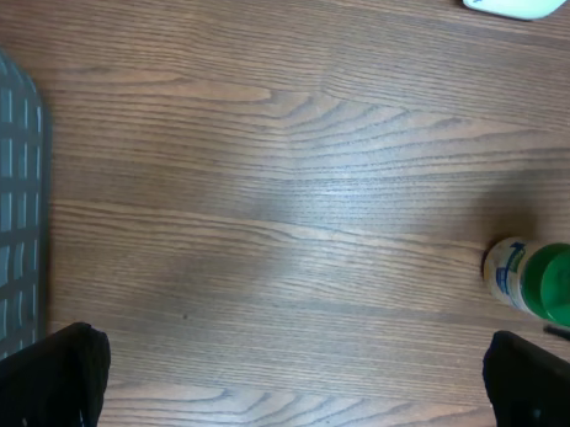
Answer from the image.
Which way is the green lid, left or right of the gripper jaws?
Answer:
Looks like right.
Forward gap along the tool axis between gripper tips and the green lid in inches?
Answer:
6.7 inches more.
